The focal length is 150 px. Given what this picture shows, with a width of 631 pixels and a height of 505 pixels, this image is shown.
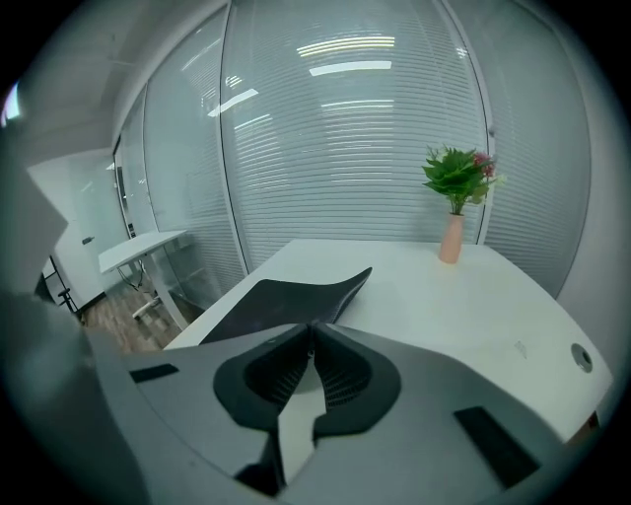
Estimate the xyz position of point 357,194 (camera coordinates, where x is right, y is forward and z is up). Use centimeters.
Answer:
(15.6, 51.2, 19.6)

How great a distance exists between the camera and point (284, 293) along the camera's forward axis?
0.296 meters

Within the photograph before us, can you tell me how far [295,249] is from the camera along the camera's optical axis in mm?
530

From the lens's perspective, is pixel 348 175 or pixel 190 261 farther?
pixel 190 261

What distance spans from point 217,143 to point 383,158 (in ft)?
2.439

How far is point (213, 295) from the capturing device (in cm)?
108.4

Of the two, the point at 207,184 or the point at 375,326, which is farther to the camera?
the point at 207,184

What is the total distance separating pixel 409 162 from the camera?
41.3 centimetres

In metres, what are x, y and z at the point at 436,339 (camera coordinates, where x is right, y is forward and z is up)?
(0.177, 0.161, -0.133)

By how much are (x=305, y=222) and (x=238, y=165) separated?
42.7cm

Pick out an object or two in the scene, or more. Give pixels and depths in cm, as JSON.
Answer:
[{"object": "mat", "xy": [286, 295], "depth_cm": 28.9}]

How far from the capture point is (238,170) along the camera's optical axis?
613 mm

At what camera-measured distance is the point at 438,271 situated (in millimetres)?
309

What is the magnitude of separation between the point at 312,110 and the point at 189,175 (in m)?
0.802

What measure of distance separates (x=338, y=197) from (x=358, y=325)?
1.480 ft

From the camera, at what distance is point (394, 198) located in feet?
1.564

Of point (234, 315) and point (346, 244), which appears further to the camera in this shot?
point (346, 244)

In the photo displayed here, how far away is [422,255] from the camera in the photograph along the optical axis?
390mm
